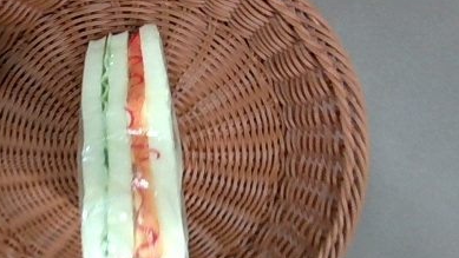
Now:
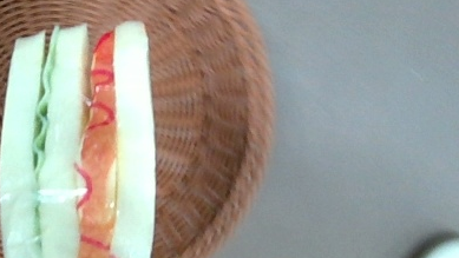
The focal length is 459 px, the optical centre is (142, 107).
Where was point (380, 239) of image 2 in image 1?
out of view
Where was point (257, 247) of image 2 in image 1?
out of view
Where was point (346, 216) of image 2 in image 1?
out of view
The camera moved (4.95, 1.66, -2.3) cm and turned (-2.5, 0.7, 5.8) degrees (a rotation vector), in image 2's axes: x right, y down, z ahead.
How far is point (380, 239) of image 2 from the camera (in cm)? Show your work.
Match in image 1: out of view, so can't triangulate
Depth by eye: about 39.7 cm
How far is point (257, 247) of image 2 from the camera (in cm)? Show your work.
Match in image 1: out of view, so can't triangulate
Depth by eye: about 39.7 cm
